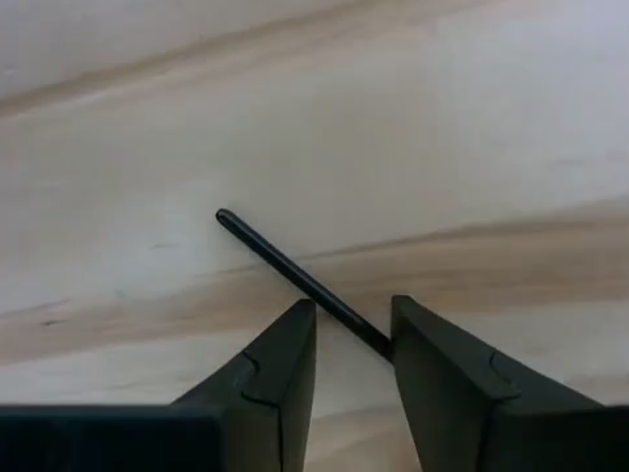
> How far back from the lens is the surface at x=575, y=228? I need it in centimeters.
9.4 cm
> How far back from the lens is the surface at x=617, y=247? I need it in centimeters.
9.4 cm
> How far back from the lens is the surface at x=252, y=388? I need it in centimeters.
6.2 cm
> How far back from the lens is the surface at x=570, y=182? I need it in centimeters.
9.2 cm
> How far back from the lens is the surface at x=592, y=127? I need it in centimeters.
8.9 cm
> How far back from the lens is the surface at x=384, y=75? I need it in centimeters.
9.5 cm
